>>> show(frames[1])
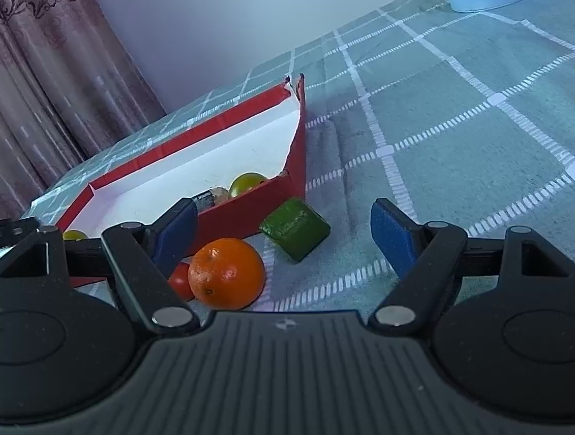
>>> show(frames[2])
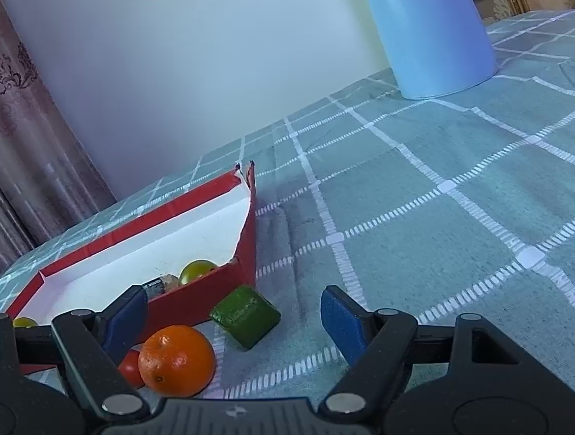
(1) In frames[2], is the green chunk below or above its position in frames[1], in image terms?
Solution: below
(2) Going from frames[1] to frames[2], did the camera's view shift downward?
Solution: no
